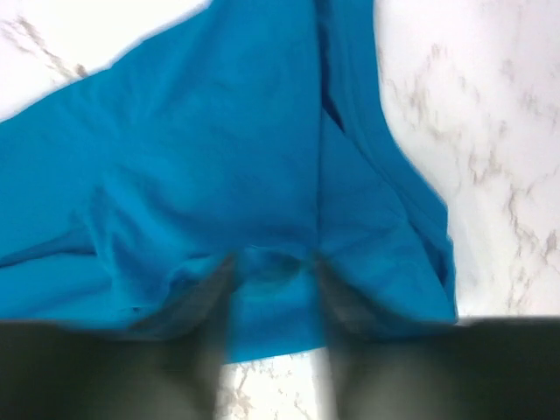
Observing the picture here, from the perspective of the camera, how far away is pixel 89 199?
0.251 m

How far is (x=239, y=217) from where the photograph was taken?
8.66 inches

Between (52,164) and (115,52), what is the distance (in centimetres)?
9.6

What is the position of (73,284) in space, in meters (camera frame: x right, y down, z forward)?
(-0.153, 0.055, 0.253)

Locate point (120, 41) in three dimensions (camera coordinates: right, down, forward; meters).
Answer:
(-0.115, -0.123, 0.246)

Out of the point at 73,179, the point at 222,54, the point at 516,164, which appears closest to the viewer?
the point at 516,164

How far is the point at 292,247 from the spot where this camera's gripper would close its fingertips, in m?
0.061

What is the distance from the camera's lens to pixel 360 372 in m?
0.106

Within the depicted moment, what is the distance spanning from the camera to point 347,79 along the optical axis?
0.204 meters

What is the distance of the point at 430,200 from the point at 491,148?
0.146ft

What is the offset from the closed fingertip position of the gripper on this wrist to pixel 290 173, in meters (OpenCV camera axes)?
(0.010, -0.044, 0.062)

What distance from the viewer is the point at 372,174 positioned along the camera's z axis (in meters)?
0.205

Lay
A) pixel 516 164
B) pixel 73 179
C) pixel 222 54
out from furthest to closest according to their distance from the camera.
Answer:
pixel 73 179 > pixel 222 54 > pixel 516 164

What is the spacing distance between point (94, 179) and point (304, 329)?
0.603 feet

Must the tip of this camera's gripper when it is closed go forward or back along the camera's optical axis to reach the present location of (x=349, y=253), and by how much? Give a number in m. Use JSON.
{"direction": "forward", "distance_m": 0.050}

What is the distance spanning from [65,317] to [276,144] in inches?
8.11

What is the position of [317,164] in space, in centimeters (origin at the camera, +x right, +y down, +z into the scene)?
(2.3, -2.8, 20.7)

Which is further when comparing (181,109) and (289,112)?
(181,109)

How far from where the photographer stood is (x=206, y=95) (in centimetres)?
22.5

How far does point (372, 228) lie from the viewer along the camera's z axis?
19.6cm

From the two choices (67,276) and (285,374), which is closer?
(285,374)

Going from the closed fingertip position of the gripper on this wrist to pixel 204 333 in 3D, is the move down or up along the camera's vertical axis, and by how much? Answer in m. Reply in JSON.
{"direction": "down", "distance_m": 0.024}

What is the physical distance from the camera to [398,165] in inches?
8.07

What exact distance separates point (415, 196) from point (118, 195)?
0.201 metres

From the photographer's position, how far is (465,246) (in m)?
0.201

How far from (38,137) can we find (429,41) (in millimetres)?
279

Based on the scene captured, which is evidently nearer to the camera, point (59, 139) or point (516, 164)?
point (516, 164)
